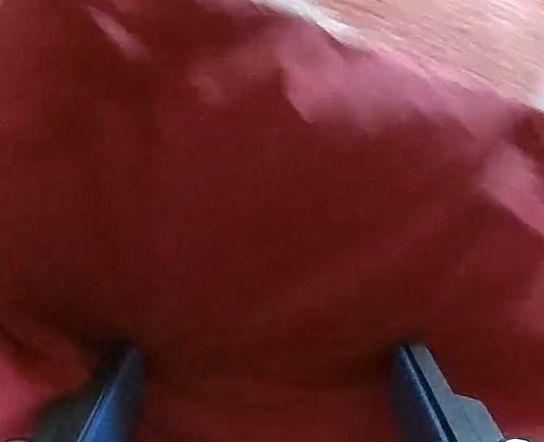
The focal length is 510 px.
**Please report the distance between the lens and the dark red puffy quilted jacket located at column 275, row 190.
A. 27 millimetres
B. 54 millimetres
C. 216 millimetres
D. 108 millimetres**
D. 108 millimetres

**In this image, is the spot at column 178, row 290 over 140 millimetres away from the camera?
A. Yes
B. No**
B. No

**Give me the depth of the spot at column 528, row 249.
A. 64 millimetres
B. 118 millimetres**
B. 118 millimetres

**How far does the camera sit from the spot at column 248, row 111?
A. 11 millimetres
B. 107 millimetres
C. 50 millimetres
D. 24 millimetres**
B. 107 millimetres

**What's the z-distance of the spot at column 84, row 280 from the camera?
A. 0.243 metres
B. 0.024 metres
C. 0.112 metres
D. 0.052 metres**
C. 0.112 metres

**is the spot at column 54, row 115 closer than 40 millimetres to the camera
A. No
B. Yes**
A. No

